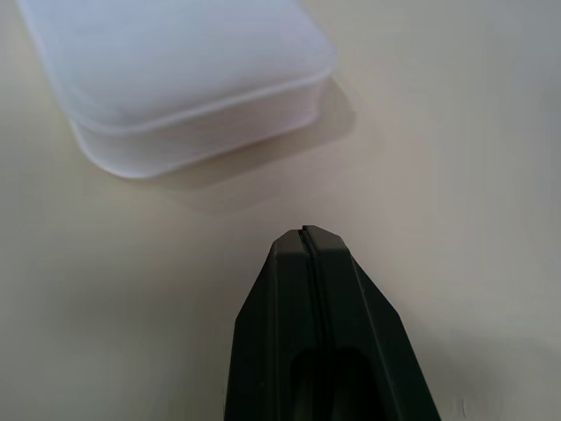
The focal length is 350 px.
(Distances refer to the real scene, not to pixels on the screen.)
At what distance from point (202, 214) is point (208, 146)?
0.075 ft

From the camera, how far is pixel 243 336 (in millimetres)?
61

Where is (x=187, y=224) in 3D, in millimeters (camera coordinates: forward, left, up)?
(102, 27, -4)

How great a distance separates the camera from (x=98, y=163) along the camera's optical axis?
106mm

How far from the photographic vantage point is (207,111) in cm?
9.8

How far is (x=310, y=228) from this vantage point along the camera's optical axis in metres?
0.086

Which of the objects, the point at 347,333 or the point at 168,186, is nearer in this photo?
the point at 347,333

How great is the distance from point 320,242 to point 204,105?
0.169 ft

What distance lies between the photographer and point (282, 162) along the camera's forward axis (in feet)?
0.392

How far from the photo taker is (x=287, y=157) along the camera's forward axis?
0.121 m

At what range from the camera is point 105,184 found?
0.104 metres

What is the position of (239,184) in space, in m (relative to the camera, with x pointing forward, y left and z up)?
(0.111, 0.013, 0.008)

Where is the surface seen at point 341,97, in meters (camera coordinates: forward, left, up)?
(0.139, -0.024, 0.045)

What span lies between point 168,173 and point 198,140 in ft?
0.048

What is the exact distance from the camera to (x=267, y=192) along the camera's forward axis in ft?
0.368

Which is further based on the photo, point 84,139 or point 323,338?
point 84,139

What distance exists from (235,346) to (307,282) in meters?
0.017

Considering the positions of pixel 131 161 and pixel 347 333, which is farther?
pixel 131 161

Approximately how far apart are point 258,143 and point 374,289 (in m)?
0.070

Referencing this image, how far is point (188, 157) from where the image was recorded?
0.111m
